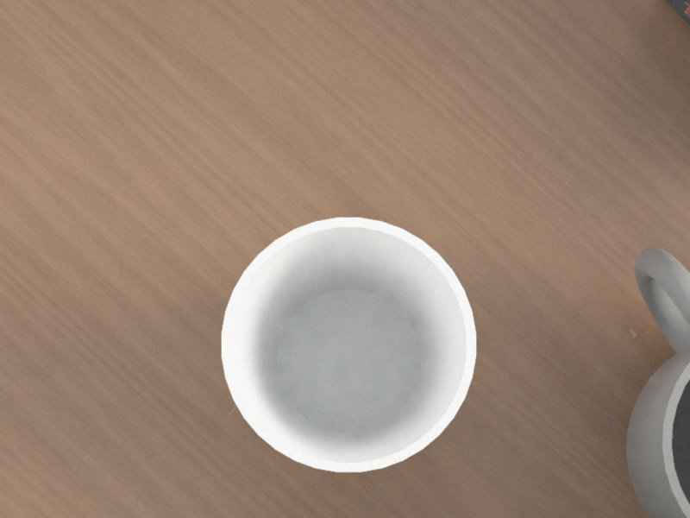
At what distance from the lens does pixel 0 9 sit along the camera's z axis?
0.98m

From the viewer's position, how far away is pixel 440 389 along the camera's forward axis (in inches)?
35.52

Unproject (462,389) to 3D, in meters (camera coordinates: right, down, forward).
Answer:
(0.038, 0.042, 0.864)

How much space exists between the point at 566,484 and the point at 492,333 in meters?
0.06

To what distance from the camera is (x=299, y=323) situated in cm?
97.0

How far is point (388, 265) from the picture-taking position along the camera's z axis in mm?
914

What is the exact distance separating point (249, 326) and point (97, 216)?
0.342 feet

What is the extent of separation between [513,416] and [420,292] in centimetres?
7.9

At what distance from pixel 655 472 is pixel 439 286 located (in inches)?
3.71

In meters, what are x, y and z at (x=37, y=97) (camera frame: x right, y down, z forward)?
(-0.112, -0.059, 0.981)

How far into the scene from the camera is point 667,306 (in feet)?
3.09

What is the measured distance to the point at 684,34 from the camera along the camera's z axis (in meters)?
0.98

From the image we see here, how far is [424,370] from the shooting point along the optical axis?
3.126 feet

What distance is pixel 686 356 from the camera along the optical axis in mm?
899

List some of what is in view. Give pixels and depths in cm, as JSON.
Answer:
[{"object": "cup", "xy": [348, 344], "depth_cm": 96.9}]

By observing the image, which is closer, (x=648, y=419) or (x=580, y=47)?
(x=648, y=419)

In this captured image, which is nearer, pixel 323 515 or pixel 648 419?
pixel 648 419

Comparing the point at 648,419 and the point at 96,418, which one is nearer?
the point at 648,419
